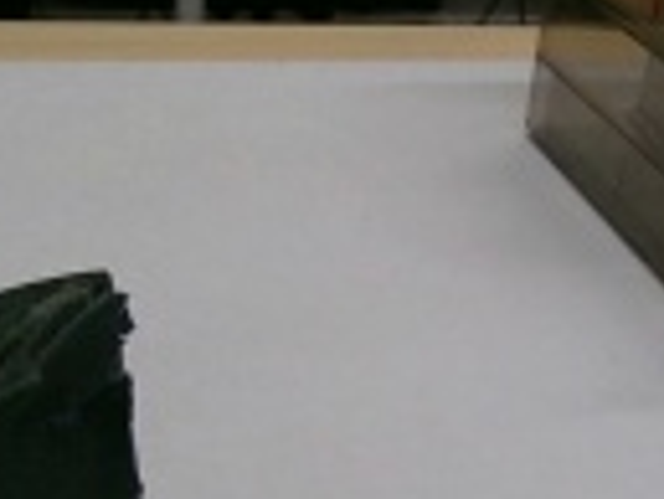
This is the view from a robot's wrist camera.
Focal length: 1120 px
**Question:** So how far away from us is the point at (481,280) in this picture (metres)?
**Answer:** 0.350 metres

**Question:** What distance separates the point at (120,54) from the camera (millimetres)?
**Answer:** 553 millimetres

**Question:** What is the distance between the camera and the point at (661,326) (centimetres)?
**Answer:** 33.3 centimetres

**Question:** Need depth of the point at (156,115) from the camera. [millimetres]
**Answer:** 432 millimetres

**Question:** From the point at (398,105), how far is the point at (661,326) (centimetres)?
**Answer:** 16.6 centimetres

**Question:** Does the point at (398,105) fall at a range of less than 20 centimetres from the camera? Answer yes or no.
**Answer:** no

